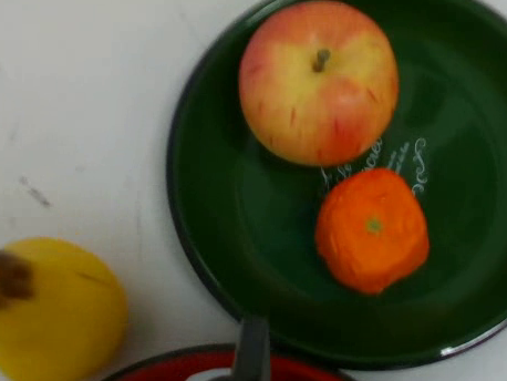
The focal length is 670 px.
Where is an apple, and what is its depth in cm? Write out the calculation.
Position in the image: (320, 81)
Edge pixels: (238, 83), (397, 83)
Apparent size = 397 − 238 = 159 px
True size ≈ 8.0 cm
Depth = focal length × true size / apparent size = 670 × 8.0 / 159 = 33.7 cm
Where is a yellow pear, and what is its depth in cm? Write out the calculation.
Position in the image: (45, 315)
Edge pixels: (12, 243), (87, 377)
Apparent size = √((87 − 12)² + (377 − 243)²) = 154 px
True size ≈ 7.5 cm
Depth = focal length × true size / apparent size = 670 × 7.5 / 154 = 32.6 cm
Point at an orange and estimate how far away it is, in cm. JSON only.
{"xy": [372, 230], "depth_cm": 33.1}
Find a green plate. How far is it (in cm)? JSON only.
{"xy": [505, 131], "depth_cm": 38.3}
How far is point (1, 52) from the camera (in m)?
0.411
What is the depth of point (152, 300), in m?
0.372
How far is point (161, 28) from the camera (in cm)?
41.0
